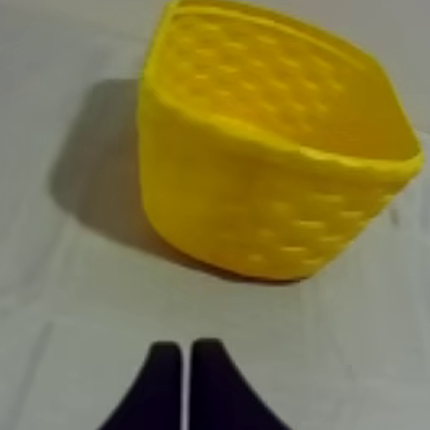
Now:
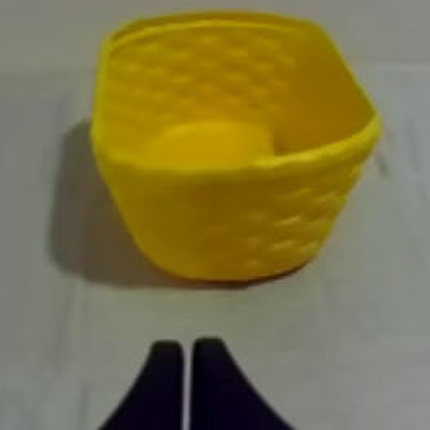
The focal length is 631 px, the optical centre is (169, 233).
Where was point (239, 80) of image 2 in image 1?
[282, 90]
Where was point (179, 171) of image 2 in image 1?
[225, 132]
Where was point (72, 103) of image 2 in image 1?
[109, 60]
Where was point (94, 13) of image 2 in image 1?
out of view
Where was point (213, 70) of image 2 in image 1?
[261, 71]
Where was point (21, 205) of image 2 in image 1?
[31, 133]
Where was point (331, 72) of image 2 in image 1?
[380, 107]
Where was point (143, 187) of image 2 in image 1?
[181, 138]
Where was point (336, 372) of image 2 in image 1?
[311, 392]
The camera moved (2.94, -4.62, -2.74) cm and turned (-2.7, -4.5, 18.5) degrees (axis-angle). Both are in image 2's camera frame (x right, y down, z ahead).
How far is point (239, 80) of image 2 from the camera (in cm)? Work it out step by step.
Same point in image 1: (282, 90)
Lens distortion: too large to triangulate
Depth ≈ 56.9 cm
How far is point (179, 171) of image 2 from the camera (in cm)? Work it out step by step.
Same point in image 1: (225, 132)
Lens distortion: small
With the camera's turn undone = (225, 132) rotated by (2.7, 4.5, -18.5) degrees = (235, 80)
Parallax in y = 80 − 171 = -91 px
Pixels from centre = 80 − 233 = -153 px
Depth = (focal length × move down − pixels from centre × move ahead) / parallax = (631 × (-4.62) − (-153) × (-2.74)) / (-91) = (-2915.22 − 419.22) / (-91) = -3334.44 / (-91) = 36.6 cm
